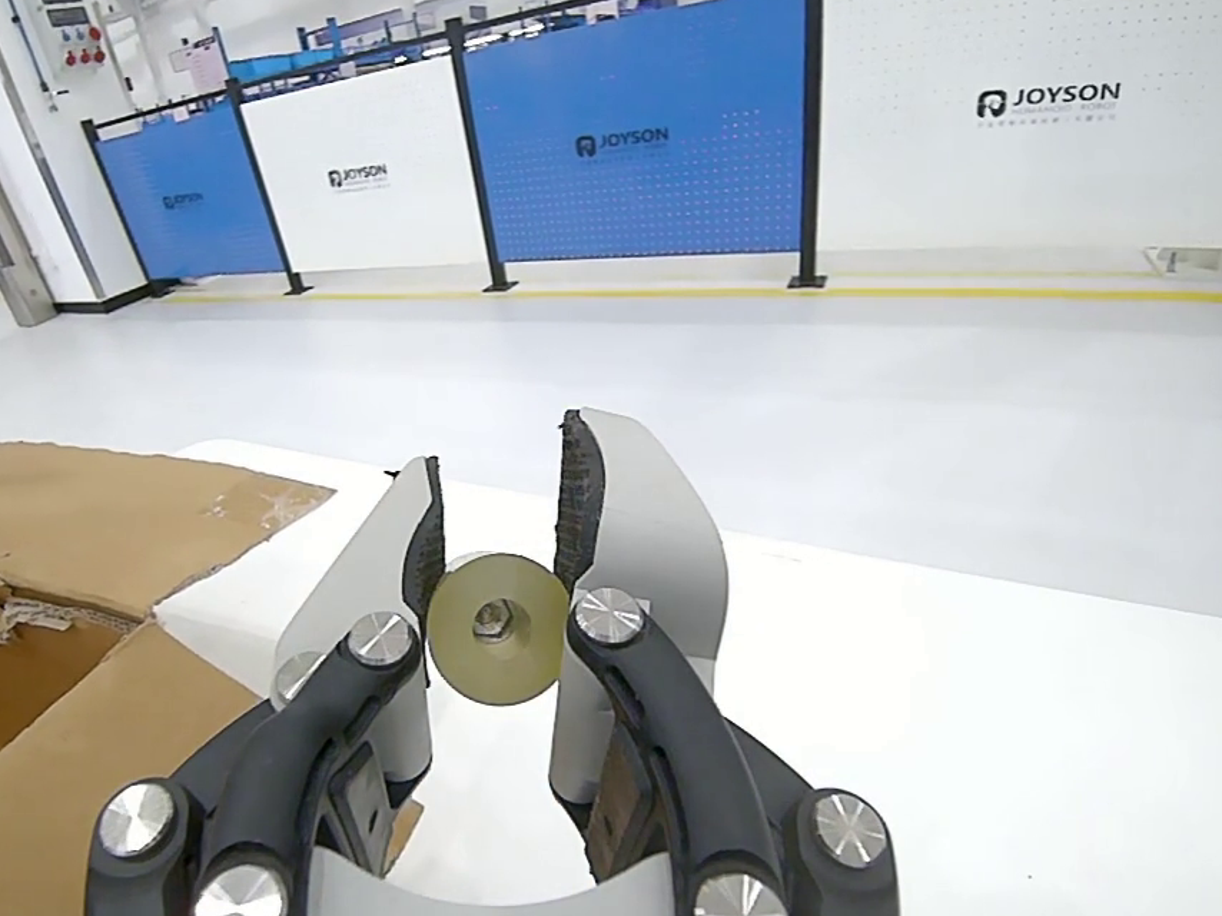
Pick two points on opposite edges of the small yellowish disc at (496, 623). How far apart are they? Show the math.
True size ≈ 2.5 cm
Edge pixels: (487, 704), (504, 553)
Size in pixels = √((504 - 487)² + (704 - 553)²) = 152 px
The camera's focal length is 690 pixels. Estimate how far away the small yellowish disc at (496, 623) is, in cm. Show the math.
Depth = focal length × true size / size in pixels = 690 × 2.5 / 152 = 11.3 cm
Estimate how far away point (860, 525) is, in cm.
142.5
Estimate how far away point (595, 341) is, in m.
2.53
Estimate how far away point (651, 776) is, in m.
0.07
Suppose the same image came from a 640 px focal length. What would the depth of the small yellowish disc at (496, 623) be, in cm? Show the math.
Depth = focal length × true size / size in pixels = 640 × 2.5 / 152 = 10.5 cm
